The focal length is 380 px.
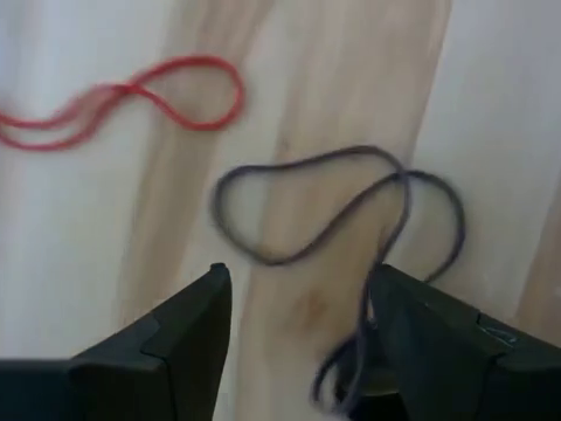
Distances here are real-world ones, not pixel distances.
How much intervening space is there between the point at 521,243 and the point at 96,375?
126 millimetres

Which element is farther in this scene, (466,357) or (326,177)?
(326,177)

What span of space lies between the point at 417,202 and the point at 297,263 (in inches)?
1.71

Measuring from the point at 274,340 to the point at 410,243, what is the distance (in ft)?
0.18

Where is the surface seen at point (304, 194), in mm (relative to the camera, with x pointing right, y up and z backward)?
(8, 5, -124)

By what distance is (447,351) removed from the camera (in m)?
0.07

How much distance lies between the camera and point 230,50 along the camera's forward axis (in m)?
0.12

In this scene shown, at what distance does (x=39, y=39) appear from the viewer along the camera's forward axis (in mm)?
126

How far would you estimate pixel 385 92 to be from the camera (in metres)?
0.12

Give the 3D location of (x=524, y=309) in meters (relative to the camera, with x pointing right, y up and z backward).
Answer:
(0.078, -0.032, -0.122)

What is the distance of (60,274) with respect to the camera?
0.14 m

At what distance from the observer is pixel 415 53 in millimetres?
117

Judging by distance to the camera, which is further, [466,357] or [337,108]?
[337,108]

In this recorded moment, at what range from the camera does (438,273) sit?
0.405 feet

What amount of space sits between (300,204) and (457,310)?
60mm

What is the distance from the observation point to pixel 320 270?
126mm
